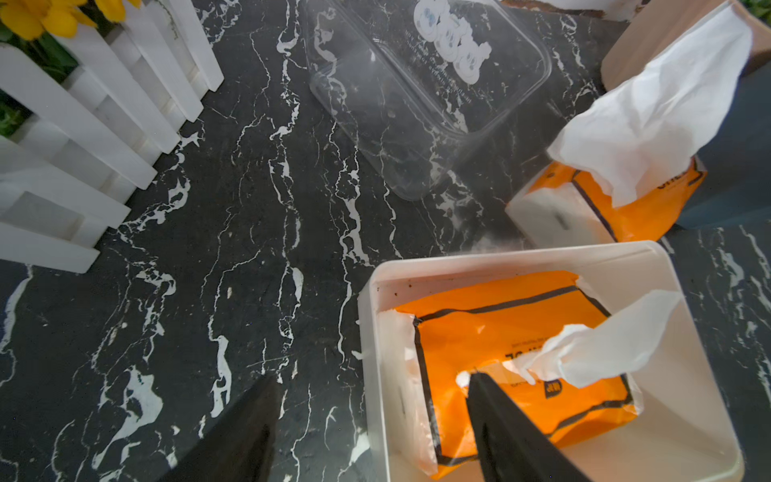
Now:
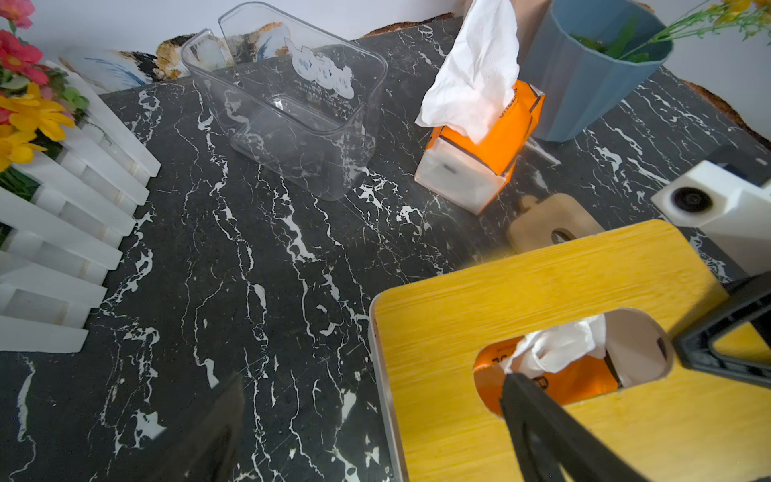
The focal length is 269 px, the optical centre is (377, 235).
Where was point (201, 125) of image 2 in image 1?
[281, 47]
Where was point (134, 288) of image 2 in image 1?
[160, 220]
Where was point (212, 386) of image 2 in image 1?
[221, 370]
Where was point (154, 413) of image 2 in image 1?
[150, 377]
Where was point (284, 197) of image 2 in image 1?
[353, 173]
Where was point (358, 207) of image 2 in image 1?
[433, 218]
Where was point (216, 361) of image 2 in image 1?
[230, 342]
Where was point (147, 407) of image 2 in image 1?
[144, 367]
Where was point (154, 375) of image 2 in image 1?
[160, 332]
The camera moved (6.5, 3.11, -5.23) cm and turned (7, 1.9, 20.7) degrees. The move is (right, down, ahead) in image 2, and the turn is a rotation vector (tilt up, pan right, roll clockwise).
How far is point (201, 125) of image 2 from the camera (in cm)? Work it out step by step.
Same point in image 1: (281, 47)
Lens distortion: small, but non-square pixels can throw off triangulation
Depth: about 35.6 cm
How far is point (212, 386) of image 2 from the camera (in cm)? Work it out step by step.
Same point in image 1: (221, 370)
Lens distortion: small, but non-square pixels can throw off triangulation
Depth: about 23.6 cm
